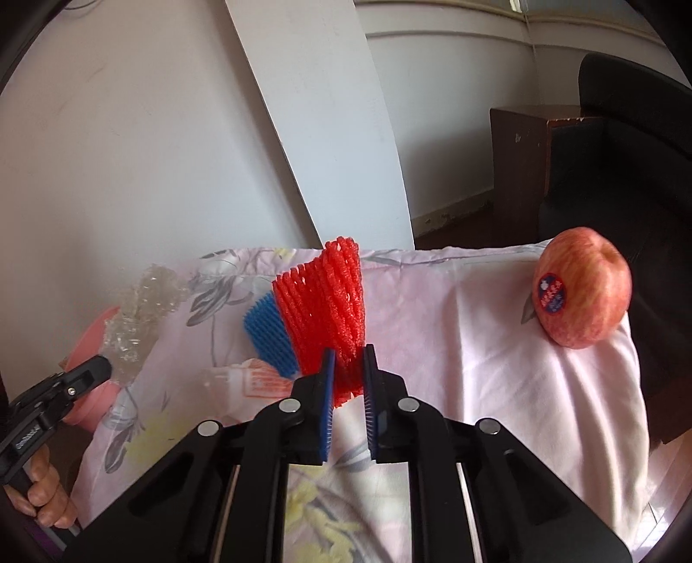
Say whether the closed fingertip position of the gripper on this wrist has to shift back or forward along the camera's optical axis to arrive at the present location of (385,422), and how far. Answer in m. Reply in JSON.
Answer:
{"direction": "back", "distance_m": 0.055}

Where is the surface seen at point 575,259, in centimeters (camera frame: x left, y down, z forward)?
(-13.6, -1.6, 11.5)

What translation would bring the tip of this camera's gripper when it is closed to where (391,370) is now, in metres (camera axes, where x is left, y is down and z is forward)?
(-0.030, 0.024, 0.053)

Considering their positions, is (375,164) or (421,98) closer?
(375,164)

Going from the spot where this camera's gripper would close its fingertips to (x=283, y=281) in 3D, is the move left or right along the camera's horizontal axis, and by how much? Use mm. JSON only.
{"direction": "left", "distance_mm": 41}

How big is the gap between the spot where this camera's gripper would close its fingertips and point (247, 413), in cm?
7.1

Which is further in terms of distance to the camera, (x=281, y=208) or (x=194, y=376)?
(x=281, y=208)

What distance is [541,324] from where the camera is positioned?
0.15m

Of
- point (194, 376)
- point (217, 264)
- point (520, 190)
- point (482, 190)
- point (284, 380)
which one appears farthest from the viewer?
point (482, 190)

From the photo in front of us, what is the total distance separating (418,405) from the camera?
7.8 centimetres

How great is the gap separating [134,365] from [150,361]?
0.15 metres

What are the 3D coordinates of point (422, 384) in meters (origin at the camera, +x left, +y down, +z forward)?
(-0.050, 0.066, 0.167)

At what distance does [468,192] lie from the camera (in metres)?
1.06

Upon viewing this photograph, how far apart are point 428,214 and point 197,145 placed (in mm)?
892

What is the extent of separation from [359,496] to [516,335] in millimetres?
151

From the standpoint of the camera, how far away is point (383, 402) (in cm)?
8.3

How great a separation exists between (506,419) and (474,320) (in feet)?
0.26

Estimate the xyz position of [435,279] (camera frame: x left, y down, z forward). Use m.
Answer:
(-0.072, -0.005, 0.211)

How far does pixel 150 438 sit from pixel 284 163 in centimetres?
68.1

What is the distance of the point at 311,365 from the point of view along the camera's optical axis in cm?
13.6

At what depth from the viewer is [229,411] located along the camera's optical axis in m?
0.13

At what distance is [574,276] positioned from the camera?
115 mm

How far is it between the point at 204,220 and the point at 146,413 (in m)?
0.60

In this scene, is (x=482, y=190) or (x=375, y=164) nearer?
(x=375, y=164)

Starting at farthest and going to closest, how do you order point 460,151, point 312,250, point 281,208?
point 460,151, point 281,208, point 312,250

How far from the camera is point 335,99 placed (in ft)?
1.64

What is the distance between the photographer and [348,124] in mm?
545
